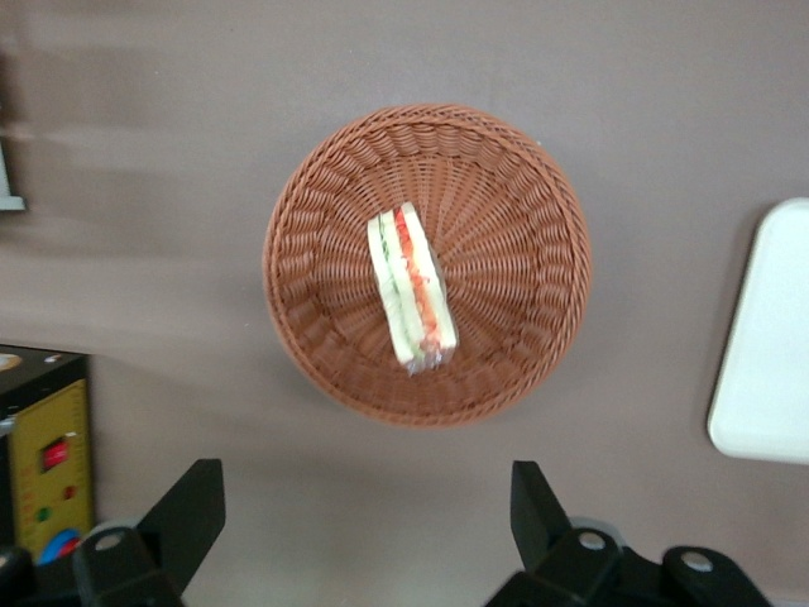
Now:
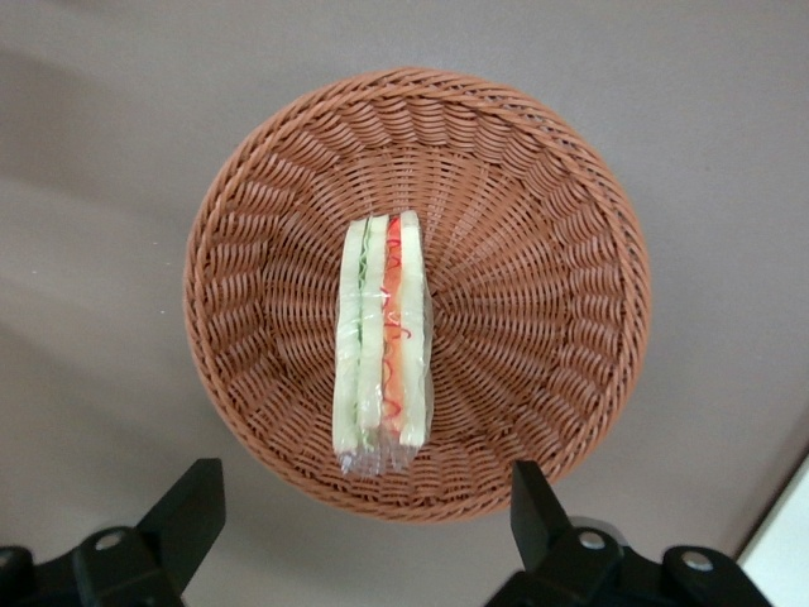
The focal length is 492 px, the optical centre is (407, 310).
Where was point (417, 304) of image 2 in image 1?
[428, 260]
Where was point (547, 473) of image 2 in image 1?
[549, 360]
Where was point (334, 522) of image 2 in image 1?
[408, 452]
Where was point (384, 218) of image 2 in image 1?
[390, 212]
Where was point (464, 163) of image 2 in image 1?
[434, 161]
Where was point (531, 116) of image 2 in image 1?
[470, 119]
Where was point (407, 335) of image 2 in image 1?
[427, 281]
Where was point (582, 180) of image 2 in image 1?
[515, 150]
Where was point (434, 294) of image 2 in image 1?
[438, 255]
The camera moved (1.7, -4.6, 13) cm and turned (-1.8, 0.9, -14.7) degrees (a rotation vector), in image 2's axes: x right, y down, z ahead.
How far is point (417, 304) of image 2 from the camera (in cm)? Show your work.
In image 1: (428, 260)
Lens distortion: small
With the camera's turn undone = (428, 260) rotated by (1.8, -0.9, 14.7) degrees = (434, 251)
Shift in y = 251 - 304 = -53 px
Pixels from centre = 251 - 310 = -59 px
Depth = (focal length * move down - pixels from centre * move ahead) / shift = (492 * (-4.6) - (-59) * 13) / (-53) = (-2263.2 - (-767)) / (-53) = -1496.2 / (-53) = 28.2 cm
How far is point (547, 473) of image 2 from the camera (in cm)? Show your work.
In image 1: (549, 360)
Lens distortion: small
With the camera's turn undone = (549, 360) rotated by (1.8, -0.9, 14.7) degrees = (525, 378)
Shift in y = 378 - 473 = -95 px
Pixels from centre = 378 - 310 = 68 px
Depth = (focal length * move down - pixels from centre * move ahead) / shift = (492 * (-4.6) - 68 * 13) / (-95) = (-2263.2 - 884) / (-95) = -3147.2 / (-95) = 33.1 cm
